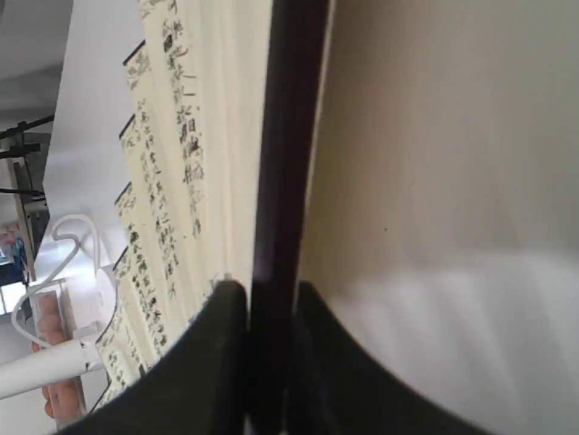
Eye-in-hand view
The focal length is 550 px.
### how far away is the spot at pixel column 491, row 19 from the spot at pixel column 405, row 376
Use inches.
They're about 4.3 inches apart.

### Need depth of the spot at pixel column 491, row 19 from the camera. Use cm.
It's roughly 12.1 centimetres from the lens.

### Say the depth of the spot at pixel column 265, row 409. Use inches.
Maybe 4.1 inches.

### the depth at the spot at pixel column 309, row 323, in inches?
3.7 inches or so.

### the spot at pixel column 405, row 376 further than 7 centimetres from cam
Yes.

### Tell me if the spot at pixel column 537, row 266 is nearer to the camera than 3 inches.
No.

